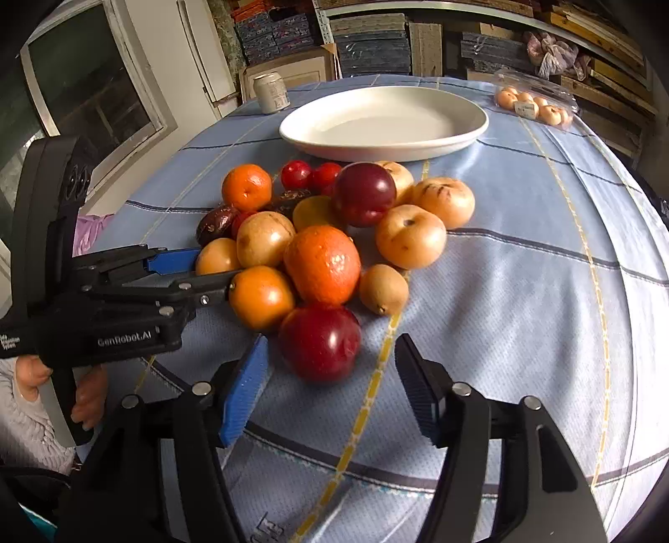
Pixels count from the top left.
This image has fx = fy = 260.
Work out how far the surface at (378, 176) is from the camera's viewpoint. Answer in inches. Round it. Around 5 inches.
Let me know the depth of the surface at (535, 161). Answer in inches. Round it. Around 8 inches.
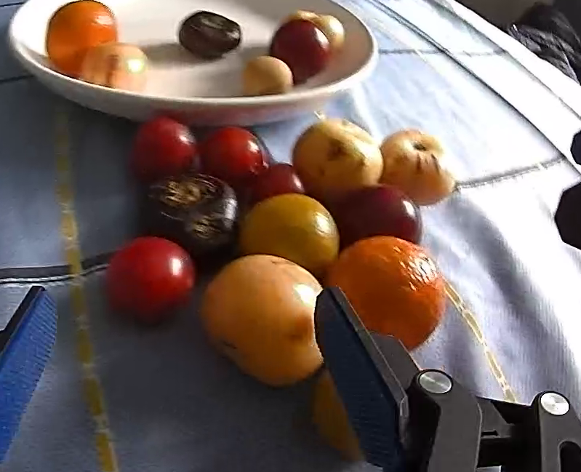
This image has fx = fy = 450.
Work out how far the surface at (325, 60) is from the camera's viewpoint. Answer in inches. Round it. Around 11 inches.
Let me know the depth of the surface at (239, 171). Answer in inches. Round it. Around 8 inches.
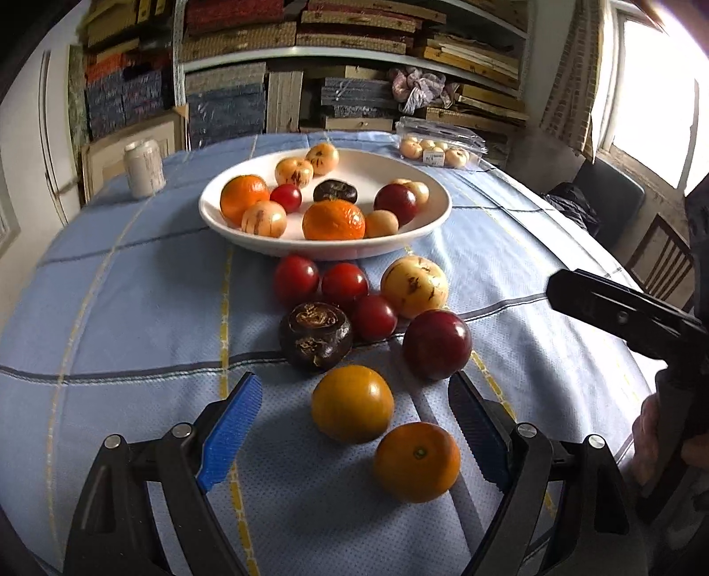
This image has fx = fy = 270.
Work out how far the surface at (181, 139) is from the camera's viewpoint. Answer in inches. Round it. Around 35 inches.
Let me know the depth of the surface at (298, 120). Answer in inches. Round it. Around 45 inches.
